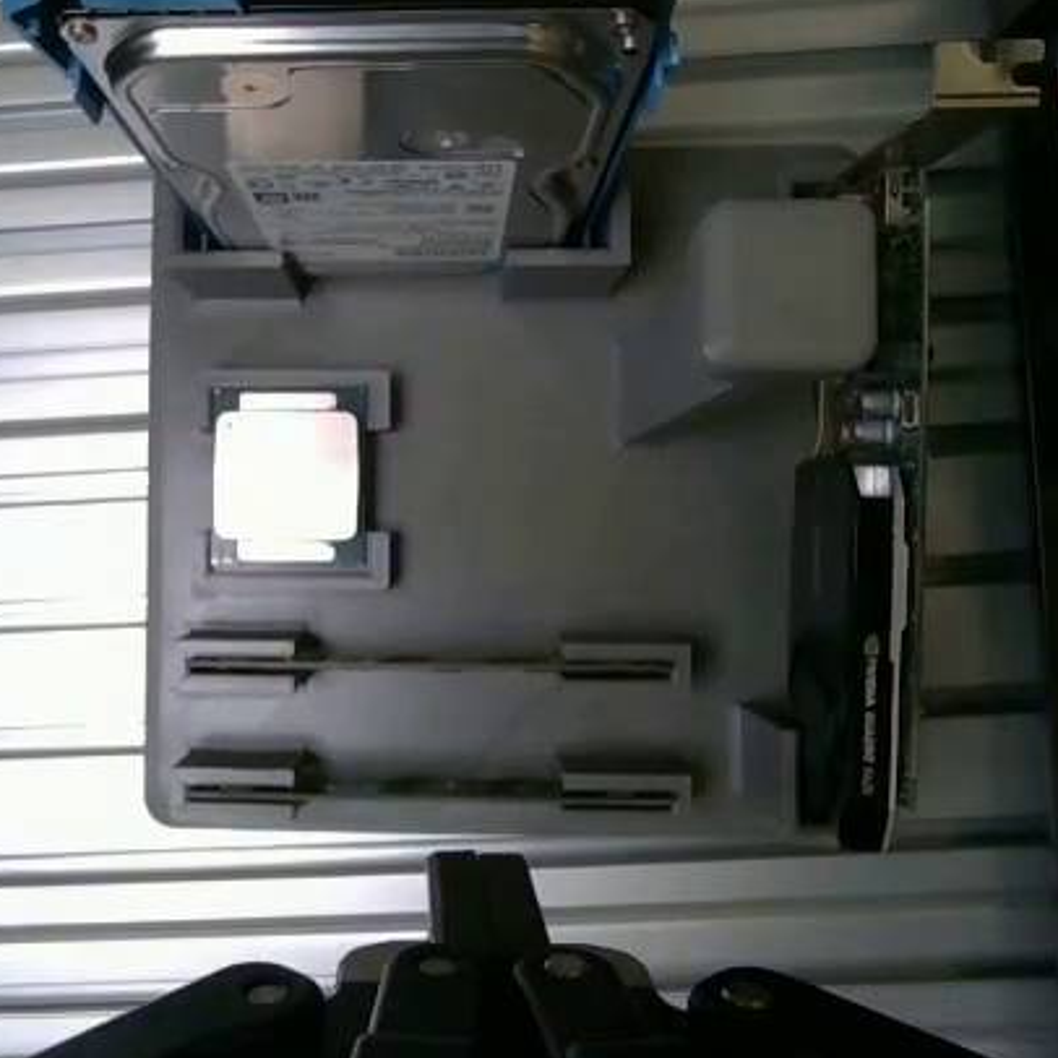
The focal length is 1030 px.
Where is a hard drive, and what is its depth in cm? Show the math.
Location: (355, 87)
Edges: (64, 67), (660, 86)
Size in the image = √((660 - 64)² + (86 - 67)²) = 596 px
Actual size ≈ 10.8 cm
Depth = focal length × actual size / size in the image = 1030 × 10.8 / 596 = 18.7 cm
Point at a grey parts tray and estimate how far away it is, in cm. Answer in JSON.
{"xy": [558, 647], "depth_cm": 30.4}
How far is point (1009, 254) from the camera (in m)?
0.307
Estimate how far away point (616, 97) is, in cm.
19.0
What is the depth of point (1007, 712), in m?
0.308
